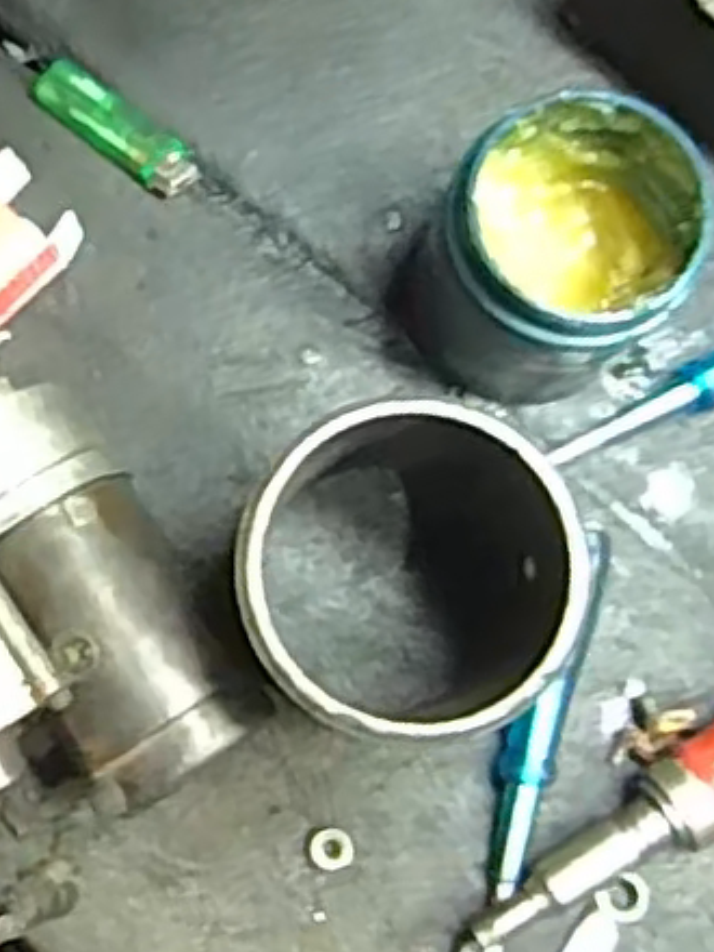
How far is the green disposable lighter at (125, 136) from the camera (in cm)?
54.6
